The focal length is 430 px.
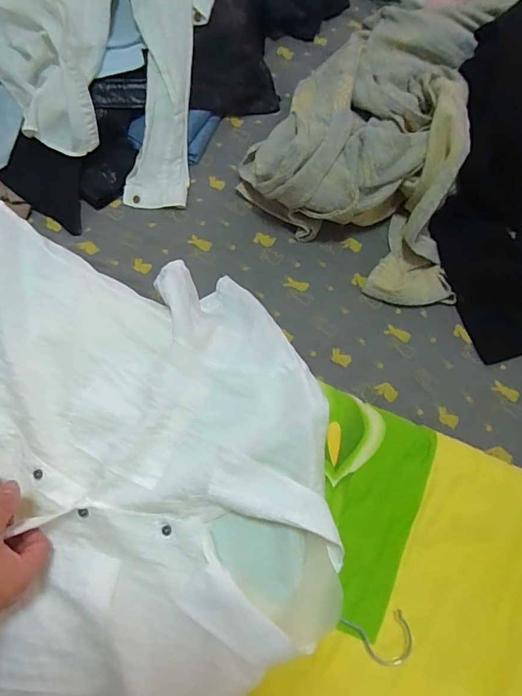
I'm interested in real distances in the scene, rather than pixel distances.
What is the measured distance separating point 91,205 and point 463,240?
0.668 metres

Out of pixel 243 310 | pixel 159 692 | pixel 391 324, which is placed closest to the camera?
pixel 159 692

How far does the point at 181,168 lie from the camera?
2.573ft

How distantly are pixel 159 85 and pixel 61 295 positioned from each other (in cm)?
44.3

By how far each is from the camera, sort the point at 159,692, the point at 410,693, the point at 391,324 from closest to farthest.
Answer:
1. the point at 159,692
2. the point at 410,693
3. the point at 391,324

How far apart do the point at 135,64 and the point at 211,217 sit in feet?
1.008

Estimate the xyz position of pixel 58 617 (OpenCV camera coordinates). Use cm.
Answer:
(-21.7, 28.8, 46.8)

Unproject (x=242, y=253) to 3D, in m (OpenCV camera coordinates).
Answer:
(-0.034, -0.167, 0.763)

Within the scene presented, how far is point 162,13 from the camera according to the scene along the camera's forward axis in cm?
76.3

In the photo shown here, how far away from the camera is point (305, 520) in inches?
19.58

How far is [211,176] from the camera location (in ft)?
2.647

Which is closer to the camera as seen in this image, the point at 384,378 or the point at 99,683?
the point at 99,683

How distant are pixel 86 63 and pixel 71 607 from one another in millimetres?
799

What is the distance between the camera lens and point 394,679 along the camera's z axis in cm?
49.9

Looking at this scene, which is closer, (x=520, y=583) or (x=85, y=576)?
(x=85, y=576)

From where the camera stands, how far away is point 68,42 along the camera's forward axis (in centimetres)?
66.8

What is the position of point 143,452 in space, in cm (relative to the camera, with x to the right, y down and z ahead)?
(-13.9, 12.3, 51.4)

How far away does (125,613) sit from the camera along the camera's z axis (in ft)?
1.557

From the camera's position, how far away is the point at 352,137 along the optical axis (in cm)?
69.4

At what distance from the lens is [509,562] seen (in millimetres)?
545

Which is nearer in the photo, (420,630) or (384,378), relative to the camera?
(420,630)

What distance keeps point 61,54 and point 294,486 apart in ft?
2.430

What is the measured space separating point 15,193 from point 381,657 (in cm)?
88.7
